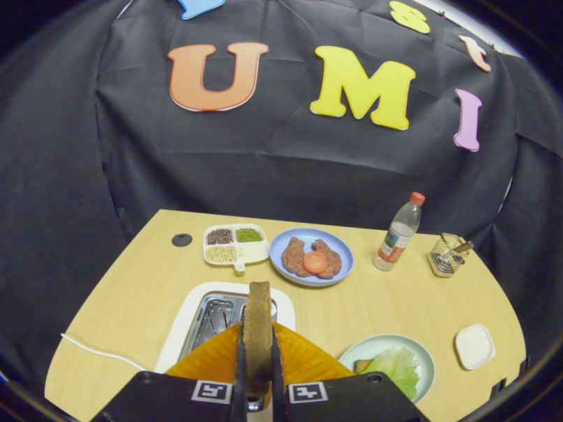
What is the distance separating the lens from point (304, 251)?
55.8 cm

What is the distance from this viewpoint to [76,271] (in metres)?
0.487

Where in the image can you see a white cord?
[111,356]

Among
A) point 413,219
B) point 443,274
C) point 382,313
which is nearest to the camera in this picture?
point 382,313

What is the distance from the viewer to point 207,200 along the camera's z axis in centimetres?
76.5

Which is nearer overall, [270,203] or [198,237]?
[198,237]

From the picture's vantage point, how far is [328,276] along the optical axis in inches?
18.51

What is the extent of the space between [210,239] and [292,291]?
0.851 ft

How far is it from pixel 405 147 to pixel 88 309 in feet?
3.478

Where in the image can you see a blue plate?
(340, 250)

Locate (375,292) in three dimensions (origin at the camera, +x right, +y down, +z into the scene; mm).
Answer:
(221, 209, 455)

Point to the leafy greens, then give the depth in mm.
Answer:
(396, 368), 233 mm

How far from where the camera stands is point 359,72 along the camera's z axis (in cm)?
58.0

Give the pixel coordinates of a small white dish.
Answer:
[475, 345]

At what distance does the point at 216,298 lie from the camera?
22.0cm

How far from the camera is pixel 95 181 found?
22.49 inches

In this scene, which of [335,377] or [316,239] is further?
[316,239]

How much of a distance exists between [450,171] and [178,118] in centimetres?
106.5

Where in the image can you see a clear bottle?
(400, 232)

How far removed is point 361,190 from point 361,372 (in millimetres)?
679

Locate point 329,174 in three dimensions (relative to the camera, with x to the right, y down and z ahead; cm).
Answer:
(16.6, -14.7, 76.1)

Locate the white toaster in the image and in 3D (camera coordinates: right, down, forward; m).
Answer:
(187, 319), at (-0.092, 0.123, 0.182)

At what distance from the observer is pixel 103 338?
0.730ft
